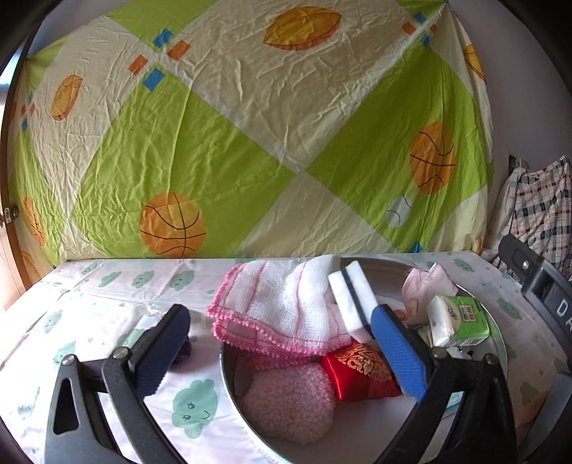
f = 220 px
3D distance between point column 158, row 261 and the crinkled sheet @ column 250, row 143 - 12 in
the shiny red satin pouch camera depth - 5 in
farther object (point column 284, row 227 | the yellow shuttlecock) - Not in the image
distance camera to the white waffle-weave towel - 7 in
pale pink cloth pixel - column 427, row 290
